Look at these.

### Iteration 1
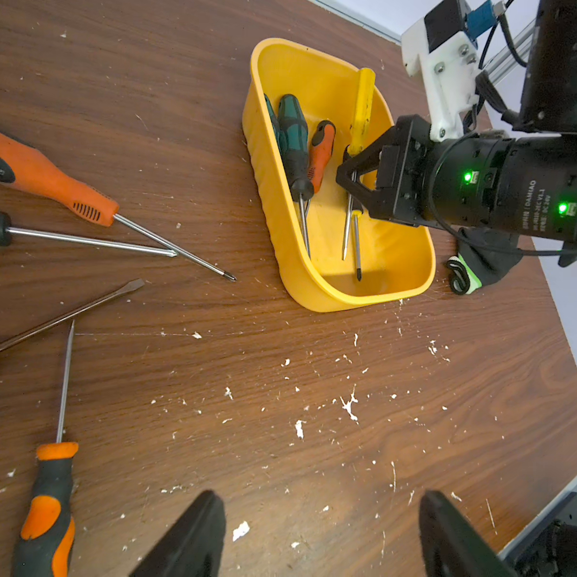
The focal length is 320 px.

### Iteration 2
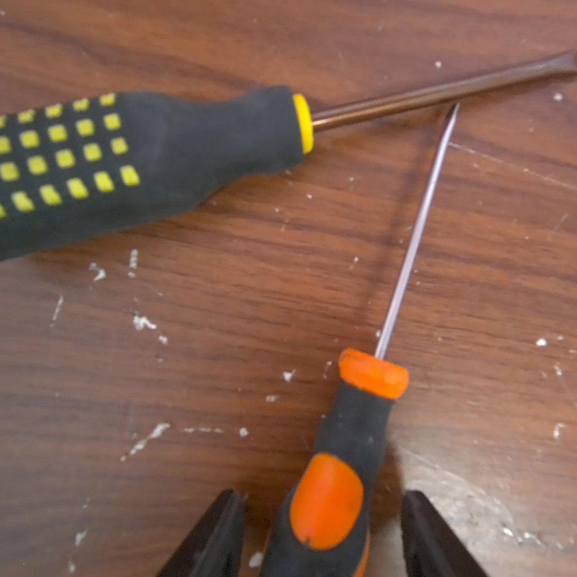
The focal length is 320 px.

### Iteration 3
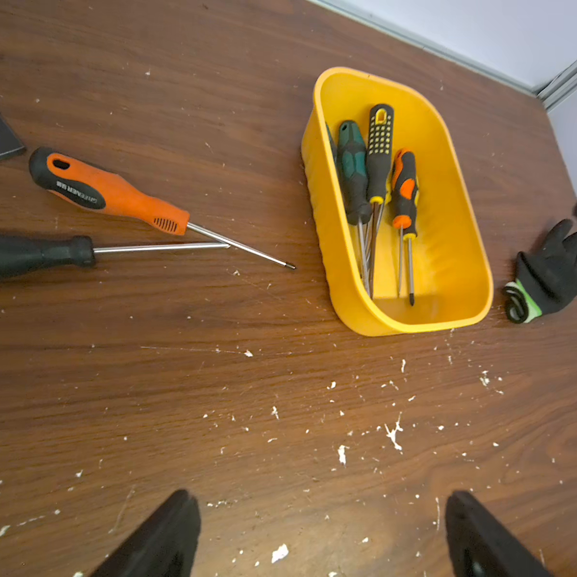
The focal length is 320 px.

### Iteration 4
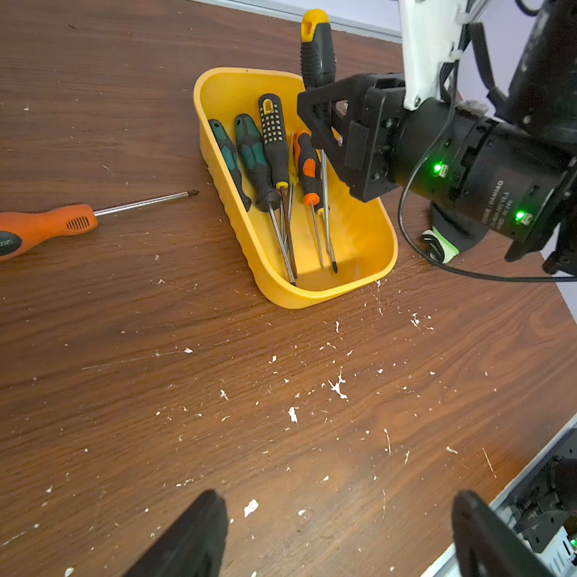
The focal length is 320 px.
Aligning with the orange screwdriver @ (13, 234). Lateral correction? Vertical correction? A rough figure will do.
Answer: 0.24 m left; 0.03 m up
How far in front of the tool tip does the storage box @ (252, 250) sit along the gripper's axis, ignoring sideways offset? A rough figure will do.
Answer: 0.23 m
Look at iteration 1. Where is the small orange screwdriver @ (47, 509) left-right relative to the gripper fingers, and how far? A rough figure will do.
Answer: 0.15 m left
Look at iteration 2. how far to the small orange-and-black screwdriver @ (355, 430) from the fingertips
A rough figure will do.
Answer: 0.03 m
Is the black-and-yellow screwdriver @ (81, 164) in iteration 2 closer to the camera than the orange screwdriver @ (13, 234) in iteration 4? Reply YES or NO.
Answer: YES
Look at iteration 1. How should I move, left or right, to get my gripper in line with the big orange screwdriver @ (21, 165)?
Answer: left
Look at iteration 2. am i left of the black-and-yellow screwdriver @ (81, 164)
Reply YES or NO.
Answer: NO
